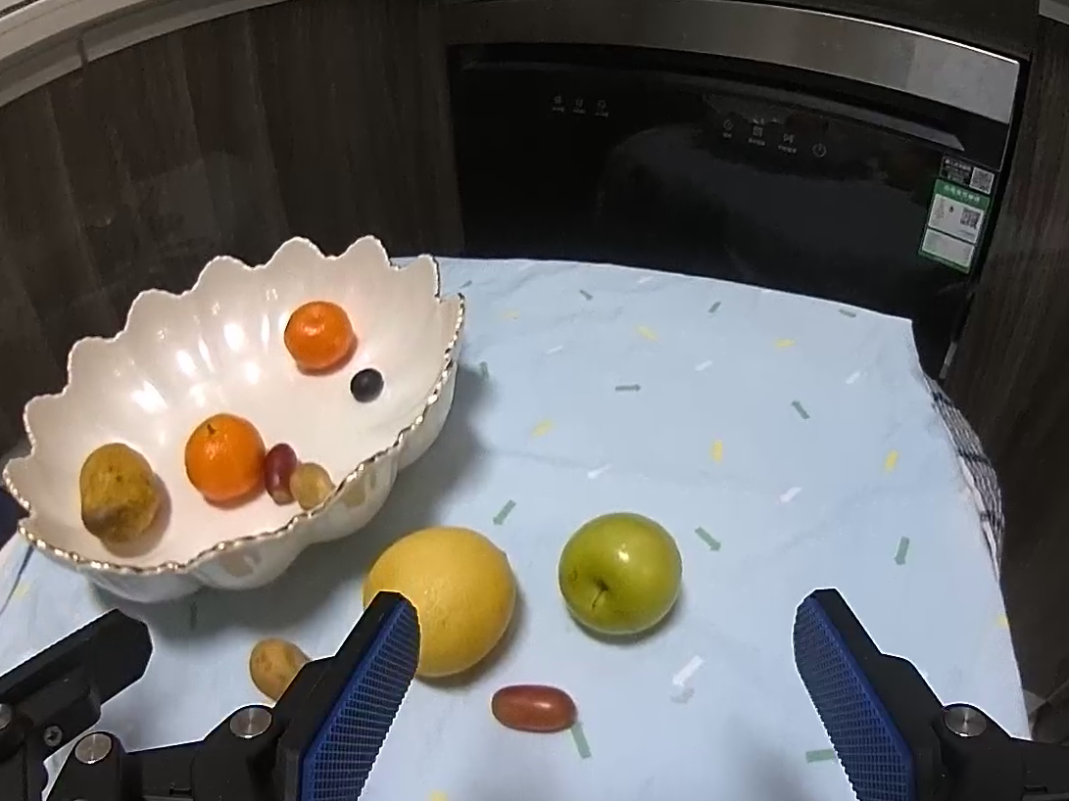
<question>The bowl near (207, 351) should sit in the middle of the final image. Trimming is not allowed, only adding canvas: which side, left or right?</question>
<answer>Left.</answer>
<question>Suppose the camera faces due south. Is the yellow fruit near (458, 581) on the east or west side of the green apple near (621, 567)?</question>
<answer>East.</answer>
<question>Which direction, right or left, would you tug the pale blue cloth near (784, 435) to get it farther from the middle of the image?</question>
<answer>Right.</answer>
